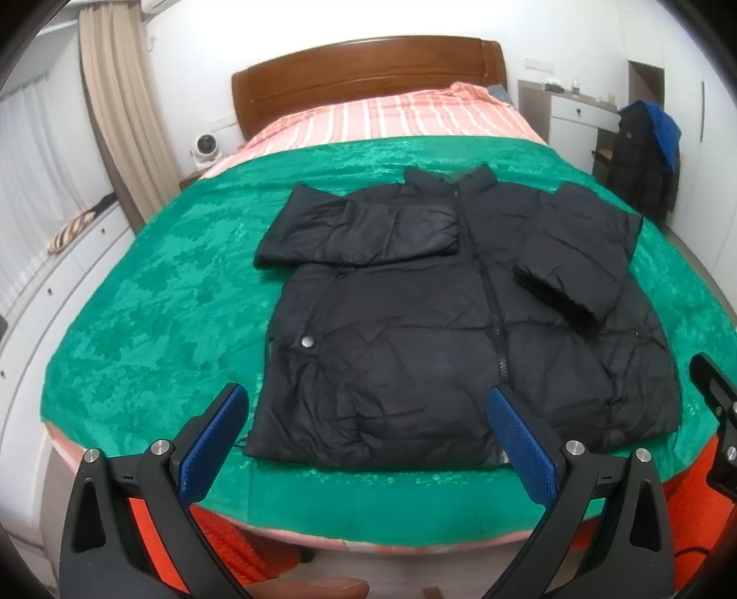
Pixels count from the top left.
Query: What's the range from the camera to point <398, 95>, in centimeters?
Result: The camera is 136.0 cm from point <398, 95>.
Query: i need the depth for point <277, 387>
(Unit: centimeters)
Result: Its depth is about 25.3 cm.
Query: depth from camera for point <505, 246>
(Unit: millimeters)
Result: I'd estimate 361 mm.
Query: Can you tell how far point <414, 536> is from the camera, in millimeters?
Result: Roughly 183 mm.
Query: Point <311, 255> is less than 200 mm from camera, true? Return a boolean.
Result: False
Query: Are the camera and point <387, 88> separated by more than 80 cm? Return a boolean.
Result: True
